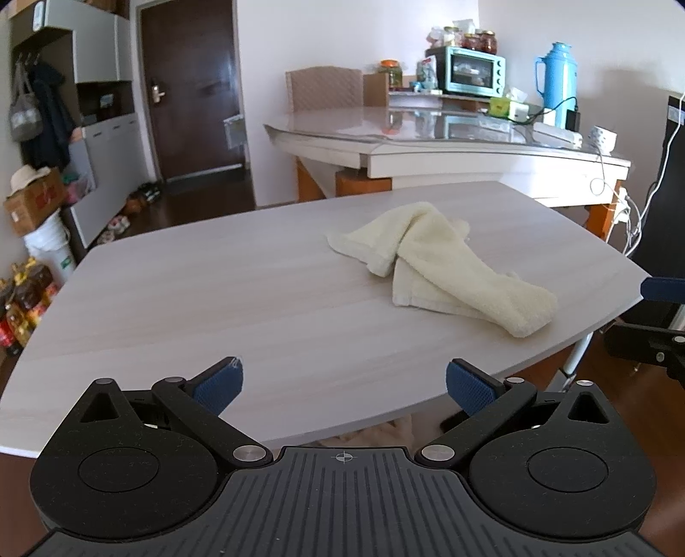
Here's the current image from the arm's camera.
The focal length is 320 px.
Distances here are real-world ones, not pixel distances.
Query: From the spot at pixel column 471, row 277, how far is the spot at pixel column 492, row 163? No need to be exact. Reply in plain English.
Result: Straight line: 0.4 meters.
Query: how far away is the spot at pixel column 85, row 162 from the camera in this shot
No need to be exact. Reply in plain English.
Result: 1.6 meters from the camera.
Query: I'd like to know the distance between the spot at pixel column 180, row 185 and the spot at pixel column 201, row 311. No need to be exact. Reply in plain English.
Result: That's roughly 3.2 meters.
Query: What's the straight distance from the spot at pixel column 151, row 106 over to the spot at pixel column 474, row 32? No need to be exact. Reply in plain English.
Result: It comes to 3.1 meters.
Query: Work out how much farther the spot at pixel column 180, row 185 lies from the camera than the spot at pixel column 471, row 277 does. No need to be exact. Reply in plain English.
Result: Just about 2.7 meters.
Query: What depth would a depth sensor at the camera report for the spot at pixel column 201, row 311? No need to be exact. Reply in plain English.
Result: Estimated at 0.3 meters.
